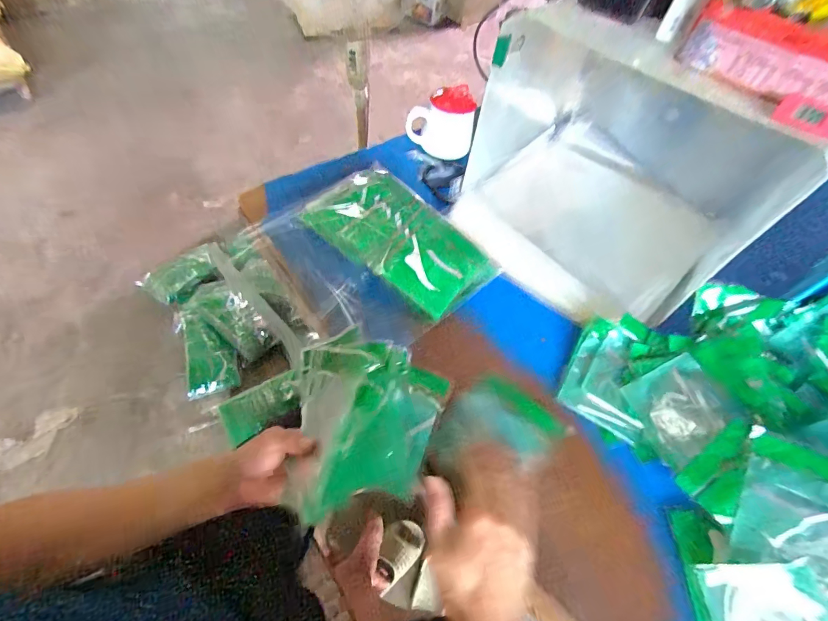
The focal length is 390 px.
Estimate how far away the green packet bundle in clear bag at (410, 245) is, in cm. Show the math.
Endpoints: (334, 185), (472, 292)
Real size ≈ 25.6 cm
Size in pixels = √((472 − 334)² + (292 − 185)²) = 175 px
Depth = focal length × real size ÷ size in pixels = 390 × 25.6 ÷ 175 = 57.1 cm
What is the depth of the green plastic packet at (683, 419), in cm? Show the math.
Endpoints: (639, 377), (700, 452)
Real size ≈ 11.4 cm
Size in pixels = √((700 − 639)² + (452 − 377)²) = 97 px
Depth = focal length × real size ÷ size in pixels = 390 × 11.4 ÷ 97 = 45.8 cm
